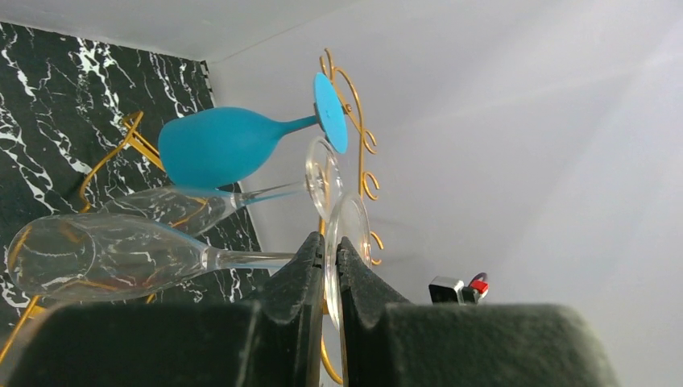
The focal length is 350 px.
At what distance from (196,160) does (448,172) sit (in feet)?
1.532

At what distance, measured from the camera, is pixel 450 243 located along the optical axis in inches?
26.40

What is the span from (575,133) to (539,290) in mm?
286

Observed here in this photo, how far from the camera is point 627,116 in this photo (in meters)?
0.538

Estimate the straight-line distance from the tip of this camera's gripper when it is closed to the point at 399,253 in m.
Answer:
0.583

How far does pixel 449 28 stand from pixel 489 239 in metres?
0.383

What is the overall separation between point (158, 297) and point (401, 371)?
551mm

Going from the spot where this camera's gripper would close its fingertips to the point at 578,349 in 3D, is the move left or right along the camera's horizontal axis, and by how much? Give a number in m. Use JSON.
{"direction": "right", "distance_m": 0.024}

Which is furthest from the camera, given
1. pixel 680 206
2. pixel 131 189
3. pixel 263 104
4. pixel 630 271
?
pixel 263 104

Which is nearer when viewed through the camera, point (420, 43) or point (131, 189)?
point (131, 189)

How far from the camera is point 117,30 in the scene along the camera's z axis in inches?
19.49

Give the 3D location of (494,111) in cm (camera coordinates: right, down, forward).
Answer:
(27.5, -14.8, 60.0)

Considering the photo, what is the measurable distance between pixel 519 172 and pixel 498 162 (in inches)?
1.49

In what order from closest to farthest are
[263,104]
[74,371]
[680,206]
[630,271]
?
1. [74,371]
2. [680,206]
3. [630,271]
4. [263,104]

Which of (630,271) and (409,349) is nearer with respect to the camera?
(409,349)

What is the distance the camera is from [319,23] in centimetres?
67.3

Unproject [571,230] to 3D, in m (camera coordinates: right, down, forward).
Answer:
(0.407, 0.059, 0.595)

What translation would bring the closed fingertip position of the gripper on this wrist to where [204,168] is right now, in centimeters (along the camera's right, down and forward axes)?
(-12.1, -4.4, 18.1)

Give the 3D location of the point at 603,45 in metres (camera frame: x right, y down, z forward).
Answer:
(0.415, -0.234, 0.532)

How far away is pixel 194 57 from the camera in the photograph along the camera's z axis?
695mm

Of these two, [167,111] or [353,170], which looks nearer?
[167,111]

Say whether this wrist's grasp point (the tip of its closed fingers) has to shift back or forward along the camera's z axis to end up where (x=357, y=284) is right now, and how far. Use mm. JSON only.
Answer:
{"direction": "back", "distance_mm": 62}

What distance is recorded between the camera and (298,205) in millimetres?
764

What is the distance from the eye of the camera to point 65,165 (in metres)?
0.416

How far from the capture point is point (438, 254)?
26.87 inches

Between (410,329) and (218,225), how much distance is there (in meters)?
0.659

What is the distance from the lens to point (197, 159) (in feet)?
1.072
